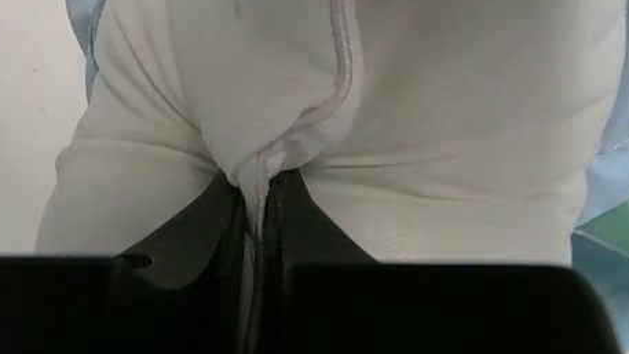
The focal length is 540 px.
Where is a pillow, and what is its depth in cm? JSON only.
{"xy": [452, 14], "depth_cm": 13.4}
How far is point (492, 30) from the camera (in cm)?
13.5
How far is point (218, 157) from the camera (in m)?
0.127
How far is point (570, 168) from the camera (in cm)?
14.8
